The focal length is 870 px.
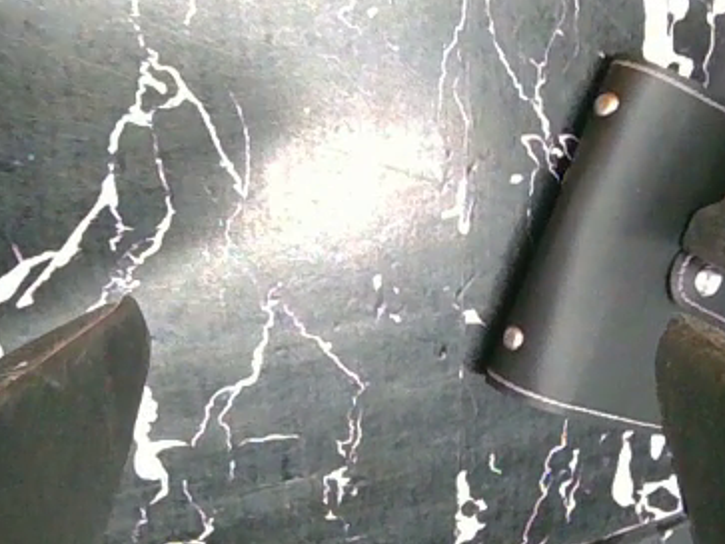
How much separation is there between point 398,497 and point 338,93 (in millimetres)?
125

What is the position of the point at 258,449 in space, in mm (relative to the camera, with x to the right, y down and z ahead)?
(-28, 48, 243)

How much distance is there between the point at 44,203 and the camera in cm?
20.0

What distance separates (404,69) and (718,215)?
0.101 m

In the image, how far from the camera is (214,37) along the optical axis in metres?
0.203

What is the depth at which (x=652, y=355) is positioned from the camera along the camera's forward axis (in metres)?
0.273

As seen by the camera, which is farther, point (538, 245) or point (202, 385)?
point (538, 245)

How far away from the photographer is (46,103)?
0.634ft

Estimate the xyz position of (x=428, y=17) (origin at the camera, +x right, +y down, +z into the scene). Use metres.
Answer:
(0.017, -0.067, 0.222)

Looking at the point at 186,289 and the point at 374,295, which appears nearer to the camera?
the point at 186,289

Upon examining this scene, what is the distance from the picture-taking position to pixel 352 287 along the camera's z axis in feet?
0.782

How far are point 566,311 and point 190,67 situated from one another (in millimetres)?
128

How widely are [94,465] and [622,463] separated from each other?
8.68 inches

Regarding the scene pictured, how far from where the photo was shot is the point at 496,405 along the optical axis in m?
0.272

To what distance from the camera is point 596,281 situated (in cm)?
25.5

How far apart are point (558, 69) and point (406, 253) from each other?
0.225 ft

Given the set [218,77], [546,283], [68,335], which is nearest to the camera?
[68,335]

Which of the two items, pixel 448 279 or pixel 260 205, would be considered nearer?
pixel 260 205

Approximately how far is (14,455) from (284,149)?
0.418 feet

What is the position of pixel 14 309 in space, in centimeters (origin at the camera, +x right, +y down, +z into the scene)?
(-8.0, 0.8, 20.5)

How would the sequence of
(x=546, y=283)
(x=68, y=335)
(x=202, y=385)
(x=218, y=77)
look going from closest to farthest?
(x=68, y=335) < (x=218, y=77) < (x=202, y=385) < (x=546, y=283)

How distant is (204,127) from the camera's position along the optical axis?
8.21 inches

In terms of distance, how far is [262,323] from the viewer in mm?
231
